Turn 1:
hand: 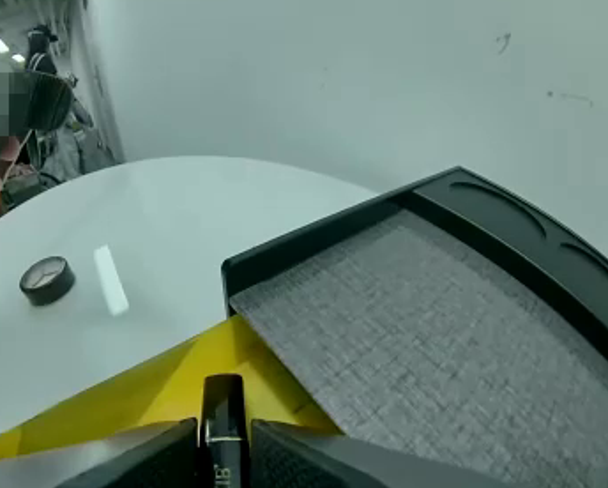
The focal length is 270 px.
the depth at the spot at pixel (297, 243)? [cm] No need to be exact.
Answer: 13 cm.
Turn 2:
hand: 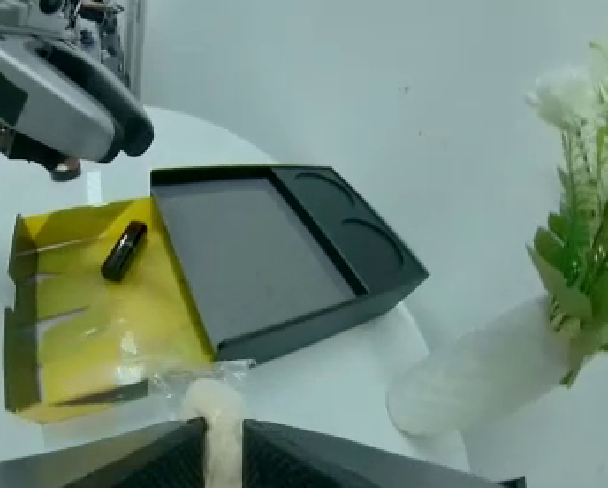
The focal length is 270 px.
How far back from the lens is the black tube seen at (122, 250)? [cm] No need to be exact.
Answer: 22 cm.
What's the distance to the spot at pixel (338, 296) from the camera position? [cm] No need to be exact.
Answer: 24 cm.
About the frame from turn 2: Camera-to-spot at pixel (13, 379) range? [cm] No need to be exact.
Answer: 9 cm.
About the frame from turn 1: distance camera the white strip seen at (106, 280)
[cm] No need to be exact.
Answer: 19 cm.
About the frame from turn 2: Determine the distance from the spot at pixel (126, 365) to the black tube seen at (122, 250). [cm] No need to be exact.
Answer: 11 cm.
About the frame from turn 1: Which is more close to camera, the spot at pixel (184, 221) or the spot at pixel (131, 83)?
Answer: The spot at pixel (184, 221).
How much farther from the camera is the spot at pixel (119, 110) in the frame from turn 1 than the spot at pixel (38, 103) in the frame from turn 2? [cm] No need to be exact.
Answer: 159 cm.
